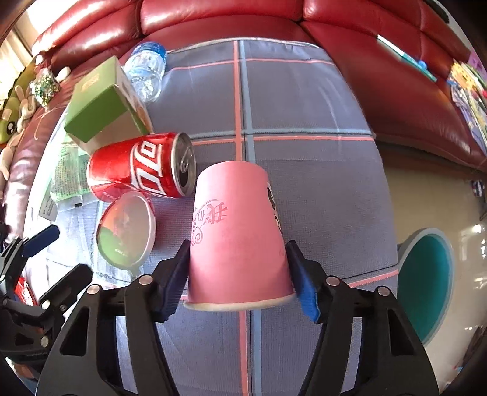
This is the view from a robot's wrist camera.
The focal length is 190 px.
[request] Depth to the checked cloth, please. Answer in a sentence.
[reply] The distance from the camera to the checked cloth comes out to 0.191 m.
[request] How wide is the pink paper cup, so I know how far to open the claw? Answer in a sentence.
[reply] The true width of the pink paper cup is 0.051 m.
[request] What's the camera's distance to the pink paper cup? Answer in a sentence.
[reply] By my estimate, the pink paper cup is 0.090 m from the camera.
